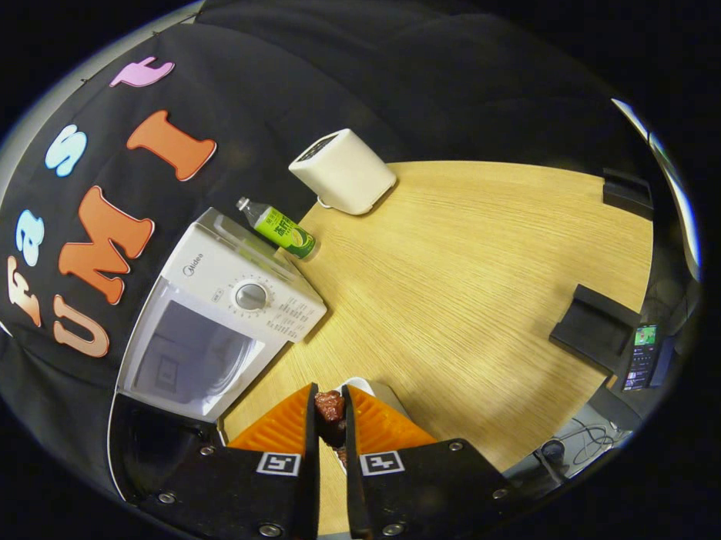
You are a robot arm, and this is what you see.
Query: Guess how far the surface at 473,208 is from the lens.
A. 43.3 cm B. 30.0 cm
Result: B
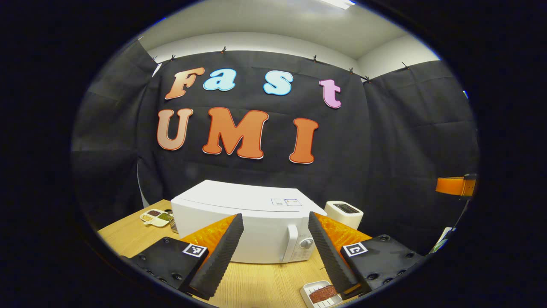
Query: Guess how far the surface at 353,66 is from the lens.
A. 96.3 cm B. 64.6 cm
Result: A
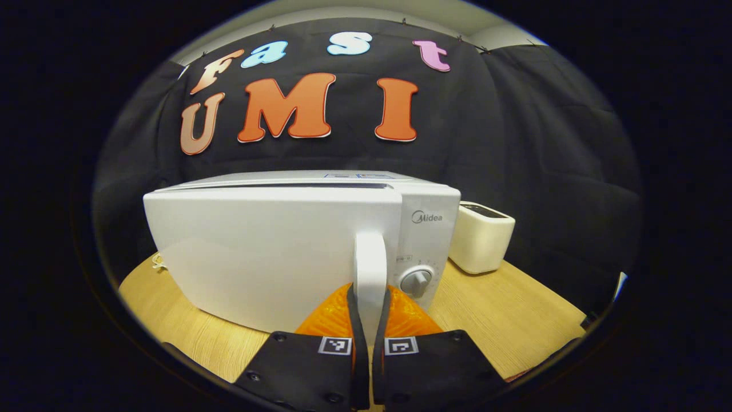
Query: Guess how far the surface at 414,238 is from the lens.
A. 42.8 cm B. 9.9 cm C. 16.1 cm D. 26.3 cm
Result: C
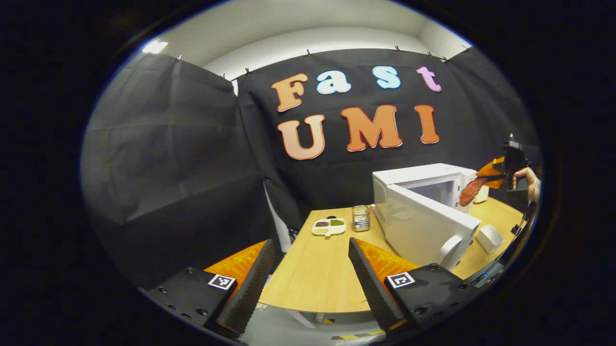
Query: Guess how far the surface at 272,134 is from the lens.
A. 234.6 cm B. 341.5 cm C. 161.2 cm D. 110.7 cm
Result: D
